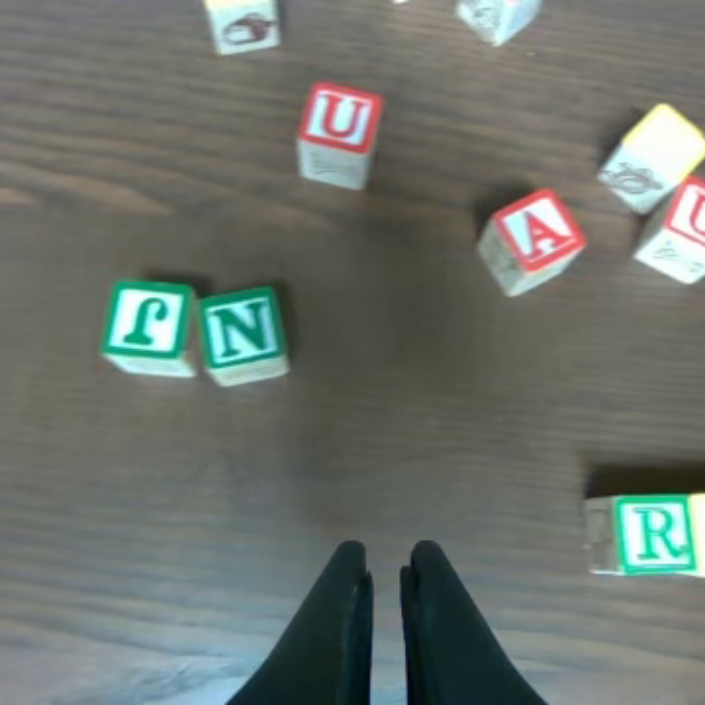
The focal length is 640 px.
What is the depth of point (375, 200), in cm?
29.1
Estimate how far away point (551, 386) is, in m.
0.275
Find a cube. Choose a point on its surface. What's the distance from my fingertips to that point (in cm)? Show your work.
Where the fingertips would meet: pixel (376, 578), depth ≈ 9.5 cm
Cube: pixel (531, 241), depth ≈ 25.8 cm
Forward = object depth − fingertip depth = 25.8 − 9.5 = 16.3 cm
Right of the fingertips ≈ 6.1 cm
Down from the fingertips ≈ -7.9 cm
Distance = √(forward² + right² + down²) = √(16.3² + 6.1² + (-7.9)²) = 19.1 cm
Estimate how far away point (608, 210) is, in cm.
29.8
